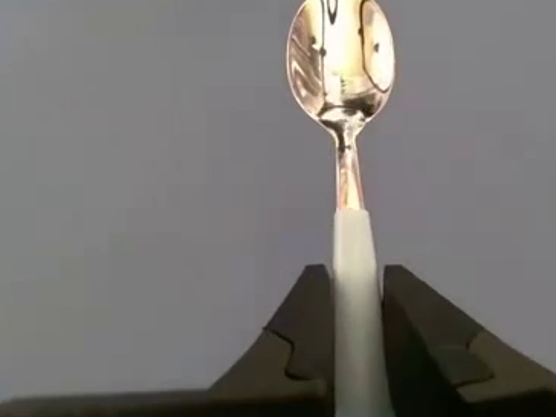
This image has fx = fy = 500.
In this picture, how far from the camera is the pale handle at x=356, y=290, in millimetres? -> 103 mm.
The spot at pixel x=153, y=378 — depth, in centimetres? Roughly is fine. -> 20 cm.
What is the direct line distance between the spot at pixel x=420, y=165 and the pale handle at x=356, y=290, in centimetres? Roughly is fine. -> 13 cm.
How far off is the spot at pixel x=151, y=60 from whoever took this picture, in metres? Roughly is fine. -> 0.24 m.
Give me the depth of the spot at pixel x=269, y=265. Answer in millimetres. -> 211 mm.
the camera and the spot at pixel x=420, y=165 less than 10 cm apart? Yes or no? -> No.
